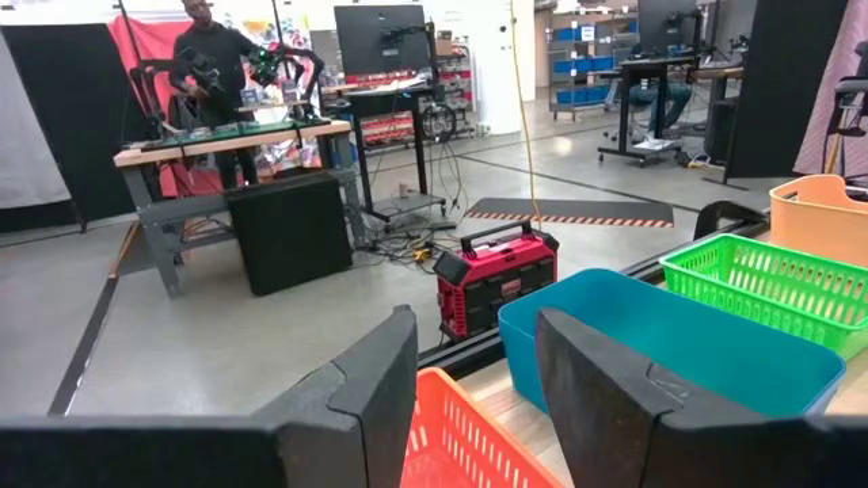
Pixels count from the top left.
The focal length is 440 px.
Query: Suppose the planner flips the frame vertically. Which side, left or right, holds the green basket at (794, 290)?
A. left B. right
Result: B
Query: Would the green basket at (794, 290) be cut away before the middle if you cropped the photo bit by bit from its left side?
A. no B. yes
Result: A
